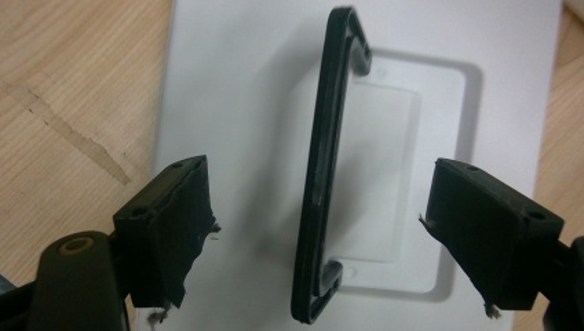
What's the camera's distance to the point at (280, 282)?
15.2 centimetres
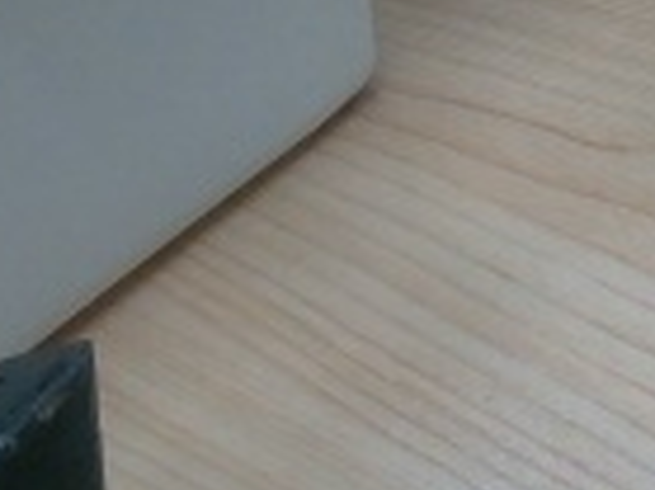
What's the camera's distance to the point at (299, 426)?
16.5 centimetres
